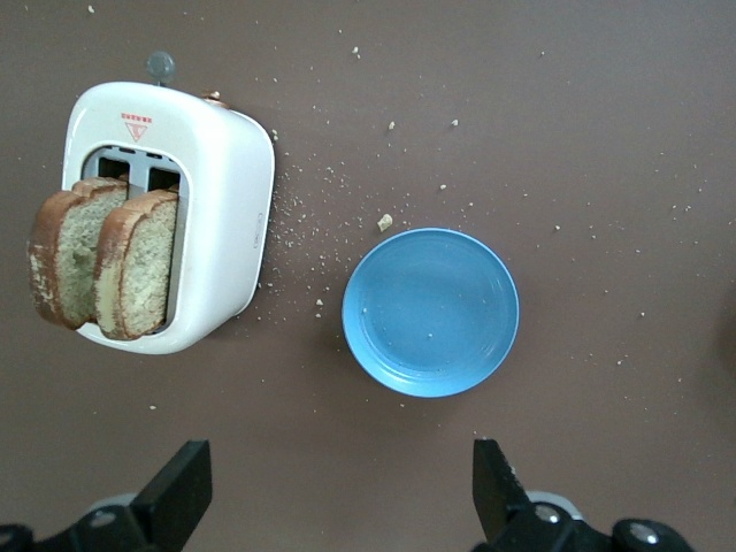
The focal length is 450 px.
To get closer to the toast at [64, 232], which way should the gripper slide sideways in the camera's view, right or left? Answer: left
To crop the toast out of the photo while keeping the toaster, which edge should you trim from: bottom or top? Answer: bottom
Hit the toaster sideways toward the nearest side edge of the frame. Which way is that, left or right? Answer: left
